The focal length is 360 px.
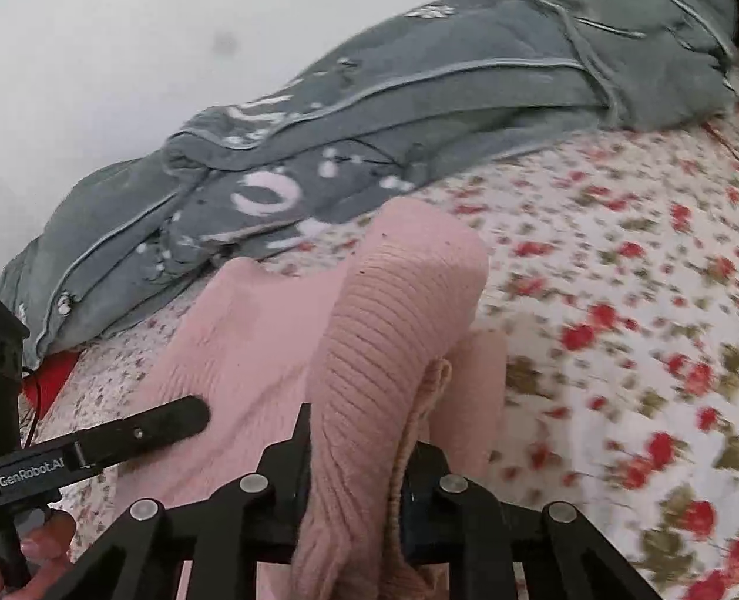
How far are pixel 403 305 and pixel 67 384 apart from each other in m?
0.998

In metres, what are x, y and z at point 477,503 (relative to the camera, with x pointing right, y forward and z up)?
(0.024, 0.068, -0.044)

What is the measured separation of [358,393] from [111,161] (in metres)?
1.074

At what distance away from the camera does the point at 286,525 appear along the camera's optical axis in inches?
2.61

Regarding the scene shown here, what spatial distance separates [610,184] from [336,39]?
0.599 metres

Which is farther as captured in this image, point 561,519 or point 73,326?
point 73,326

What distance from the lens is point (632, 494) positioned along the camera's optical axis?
10.9 cm

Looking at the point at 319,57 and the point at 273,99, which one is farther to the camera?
the point at 319,57

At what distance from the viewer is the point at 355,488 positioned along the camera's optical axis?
0.246ft

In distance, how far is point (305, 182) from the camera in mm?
448

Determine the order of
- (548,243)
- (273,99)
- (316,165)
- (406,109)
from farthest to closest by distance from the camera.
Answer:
(273,99)
(316,165)
(406,109)
(548,243)

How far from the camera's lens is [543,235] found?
0.274 metres

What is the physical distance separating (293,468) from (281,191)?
0.432 metres

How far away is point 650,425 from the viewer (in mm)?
127

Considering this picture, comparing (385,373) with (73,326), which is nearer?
(385,373)

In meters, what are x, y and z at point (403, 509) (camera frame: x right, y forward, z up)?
(0.008, 0.074, -0.048)

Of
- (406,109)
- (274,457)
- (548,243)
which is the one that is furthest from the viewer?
(406,109)

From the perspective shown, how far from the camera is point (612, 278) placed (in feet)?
0.677

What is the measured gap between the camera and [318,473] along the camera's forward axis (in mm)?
76

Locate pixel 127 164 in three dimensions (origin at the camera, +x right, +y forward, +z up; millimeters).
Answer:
(-554, 659, 327)

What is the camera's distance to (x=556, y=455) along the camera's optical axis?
14.5cm

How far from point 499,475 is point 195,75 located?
0.897 meters

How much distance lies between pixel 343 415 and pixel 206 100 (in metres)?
0.854
